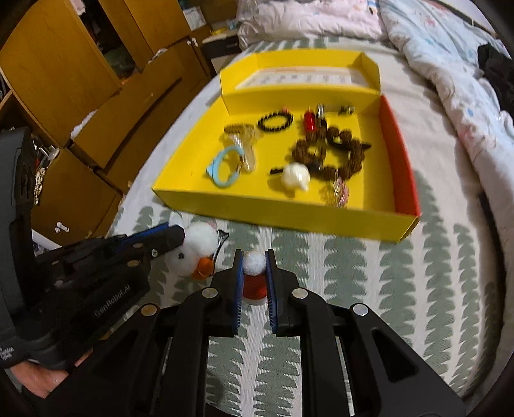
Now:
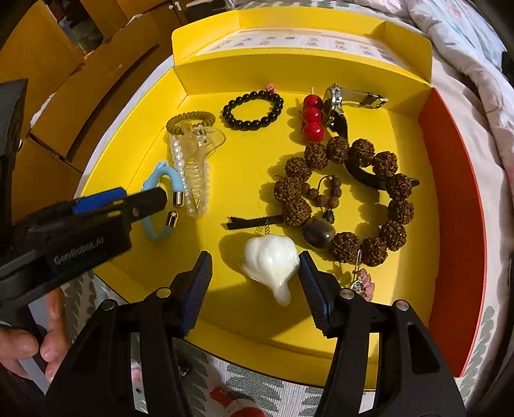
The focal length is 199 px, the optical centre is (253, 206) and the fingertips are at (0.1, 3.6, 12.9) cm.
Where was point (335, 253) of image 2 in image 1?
[324, 174]
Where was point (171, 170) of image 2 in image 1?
[236, 148]
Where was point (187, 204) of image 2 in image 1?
[246, 164]
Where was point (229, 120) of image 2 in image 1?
[262, 128]
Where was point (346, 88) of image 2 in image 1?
[328, 104]
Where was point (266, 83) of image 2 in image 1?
[281, 106]
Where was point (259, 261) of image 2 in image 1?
[291, 172]
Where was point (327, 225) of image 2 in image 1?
[318, 163]
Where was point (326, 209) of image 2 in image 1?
[319, 160]
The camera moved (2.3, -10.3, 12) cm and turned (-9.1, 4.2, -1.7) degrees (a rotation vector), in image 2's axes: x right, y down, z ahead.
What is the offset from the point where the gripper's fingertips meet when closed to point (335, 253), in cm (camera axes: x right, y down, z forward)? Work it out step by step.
In image 1: (324, 174)
Lens distortion: small
Without the rotation = (324, 174) rotated by (9.1, -4.2, 1.7) degrees = (312, 144)
Parallax in y = 144 - 253 = -109 px
Pixels from centre = 144 - 206 = -62 px
Depth = (focal length · move down - pixels from centre · move ahead) / parallax = (199 · (-10.3) - (-62) · 12) / (-109) = (-2049.7 - (-744)) / (-109) = -1305.7 / (-109) = 12.0 cm
Right of the camera ≈ 5.4 cm
Down from the camera ≈ 3.1 cm
From the fingertips = (right, down, depth) - fingertips = (5.4, 3.1, 12.0) - (0.1, 3.6, 12.9) = (5.3, -0.5, -0.9) cm
If I closed now, would that point be between the fingertips? no
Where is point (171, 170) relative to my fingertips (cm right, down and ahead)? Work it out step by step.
In image 1: (236, 148)
Lens distortion: small
Without the rotation = (236, 148) rotated by (9.1, -4.2, 1.7) degrees = (222, 110)
Parallax in y = 110 - 170 = -60 px
Pixels from centre = 110 - 206 = -96 px
Depth = (focal length · move down - pixels from centre · move ahead) / parallax = (199 · (-10.3) - (-96) · 12) / (-60) = (-2049.7 - (-1152)) / (-60) = -897.7 / (-60) = 15.0 cm
Right of the camera ≈ -6.7 cm
Down from the camera ≈ -2.9 cm
From the fingertips = (right, down, depth) - fingertips = (-6.7, -2.9, 15.0) - (0.1, 3.6, 12.9) = (-6.8, -6.5, 2.1) cm
If I closed now, would that point be between the fingertips? no
